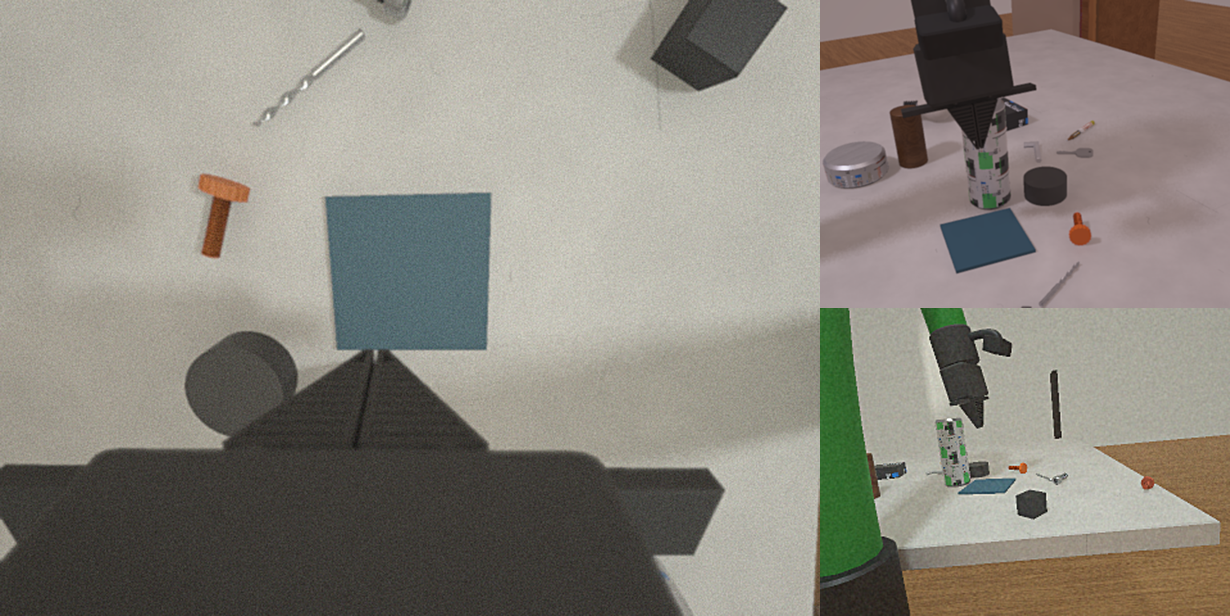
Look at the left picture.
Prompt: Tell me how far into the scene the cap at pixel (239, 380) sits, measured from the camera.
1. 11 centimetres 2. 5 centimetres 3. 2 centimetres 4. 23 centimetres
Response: 4

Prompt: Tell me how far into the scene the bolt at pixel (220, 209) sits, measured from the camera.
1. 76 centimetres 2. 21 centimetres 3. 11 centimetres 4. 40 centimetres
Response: 2

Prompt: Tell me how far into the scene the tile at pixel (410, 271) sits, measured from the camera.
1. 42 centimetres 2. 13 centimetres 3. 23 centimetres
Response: 3

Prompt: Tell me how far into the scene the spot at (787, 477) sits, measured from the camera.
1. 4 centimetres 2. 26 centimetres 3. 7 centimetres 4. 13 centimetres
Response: 2

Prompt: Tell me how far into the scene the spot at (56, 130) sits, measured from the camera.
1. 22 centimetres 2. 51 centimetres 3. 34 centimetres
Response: 1

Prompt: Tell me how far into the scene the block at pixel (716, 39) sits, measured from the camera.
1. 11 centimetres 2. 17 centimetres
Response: 2

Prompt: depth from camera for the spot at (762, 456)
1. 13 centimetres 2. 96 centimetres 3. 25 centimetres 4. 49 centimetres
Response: 3

